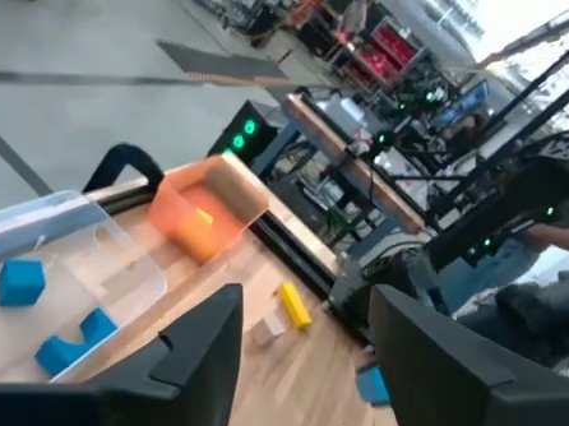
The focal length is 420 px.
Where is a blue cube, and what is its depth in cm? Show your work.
Pixel: (22, 279)
Endpoints: (20, 260), (20, 305)
Apparent size = 305 − 260 = 45 px
Physical size ≈ 4.0 cm
Depth = focal length × physical size ÷ apparent size = 420 × 4.0 ÷ 45 = 37.3 cm
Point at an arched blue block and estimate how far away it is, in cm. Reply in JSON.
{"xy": [59, 352], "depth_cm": 33.8}
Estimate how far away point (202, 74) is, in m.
3.860
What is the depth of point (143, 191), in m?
0.587
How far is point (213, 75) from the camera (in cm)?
405.3
